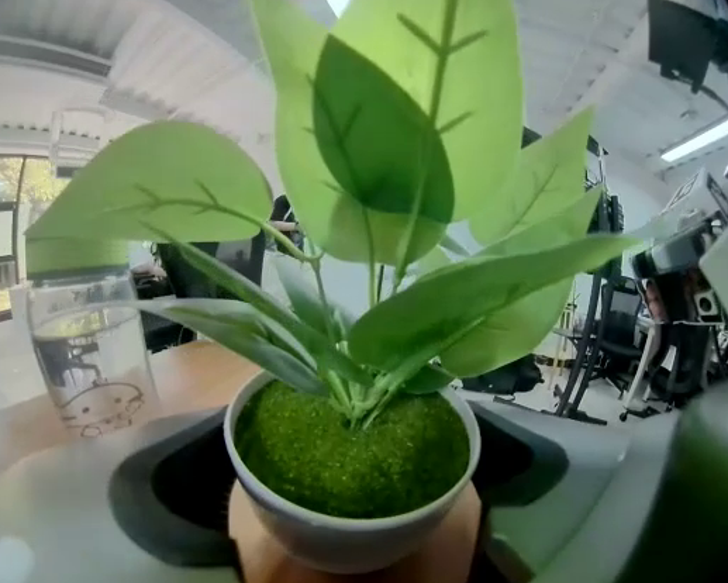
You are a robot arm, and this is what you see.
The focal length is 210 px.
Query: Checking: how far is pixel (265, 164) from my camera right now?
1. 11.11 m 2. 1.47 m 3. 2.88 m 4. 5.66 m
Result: 3
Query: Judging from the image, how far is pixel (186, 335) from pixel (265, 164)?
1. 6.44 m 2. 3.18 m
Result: 2
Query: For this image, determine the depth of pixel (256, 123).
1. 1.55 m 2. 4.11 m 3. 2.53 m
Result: 3
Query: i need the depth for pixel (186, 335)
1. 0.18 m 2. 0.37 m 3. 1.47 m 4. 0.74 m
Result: 4
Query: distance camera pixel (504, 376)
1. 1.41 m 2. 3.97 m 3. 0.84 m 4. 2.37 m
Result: 1
